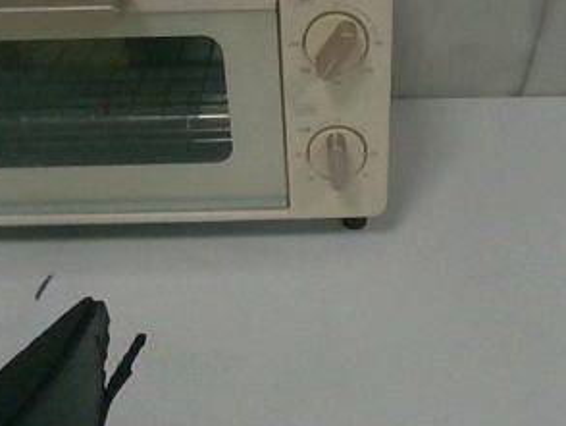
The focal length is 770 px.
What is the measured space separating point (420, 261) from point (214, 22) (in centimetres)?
21.1

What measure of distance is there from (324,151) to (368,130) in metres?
0.029

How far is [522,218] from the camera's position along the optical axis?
550 mm

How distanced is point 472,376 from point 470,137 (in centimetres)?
25.6

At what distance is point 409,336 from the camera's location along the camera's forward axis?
0.457 meters

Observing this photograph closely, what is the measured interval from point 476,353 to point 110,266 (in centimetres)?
23.7

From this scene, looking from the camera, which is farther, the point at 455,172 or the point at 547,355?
the point at 455,172

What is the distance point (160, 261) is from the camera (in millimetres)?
517

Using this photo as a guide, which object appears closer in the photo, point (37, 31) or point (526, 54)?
point (37, 31)

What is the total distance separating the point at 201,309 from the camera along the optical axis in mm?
481

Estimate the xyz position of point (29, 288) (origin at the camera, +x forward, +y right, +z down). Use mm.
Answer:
(498, -158, 46)

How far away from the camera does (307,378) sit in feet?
1.426

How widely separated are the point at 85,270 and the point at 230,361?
124 mm

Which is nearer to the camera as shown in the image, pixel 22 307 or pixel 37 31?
pixel 37 31

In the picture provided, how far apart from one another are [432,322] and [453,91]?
220mm

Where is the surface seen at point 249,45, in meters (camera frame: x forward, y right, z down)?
(0.417, -0.018, -0.093)

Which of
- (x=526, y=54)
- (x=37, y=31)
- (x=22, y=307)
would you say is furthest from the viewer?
(x=526, y=54)

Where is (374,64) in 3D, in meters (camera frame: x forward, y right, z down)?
(0.422, 0.051, -0.083)

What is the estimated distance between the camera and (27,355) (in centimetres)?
9.0

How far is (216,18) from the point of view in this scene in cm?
40.9

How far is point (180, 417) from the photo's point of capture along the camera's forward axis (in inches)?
16.41

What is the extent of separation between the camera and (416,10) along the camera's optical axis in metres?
0.563

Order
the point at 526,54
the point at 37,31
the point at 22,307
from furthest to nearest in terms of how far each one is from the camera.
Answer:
1. the point at 526,54
2. the point at 22,307
3. the point at 37,31
